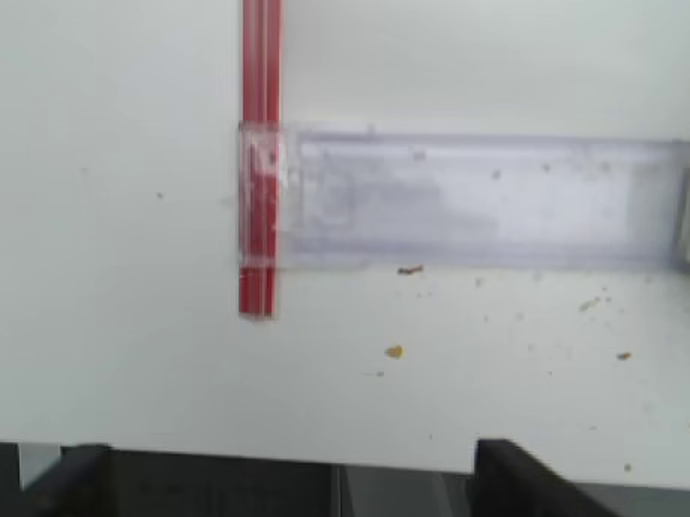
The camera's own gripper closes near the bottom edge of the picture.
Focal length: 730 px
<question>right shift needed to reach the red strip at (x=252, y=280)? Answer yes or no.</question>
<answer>no</answer>
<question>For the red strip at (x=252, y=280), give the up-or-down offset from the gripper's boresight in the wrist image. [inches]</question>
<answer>up 0.1 inches</answer>
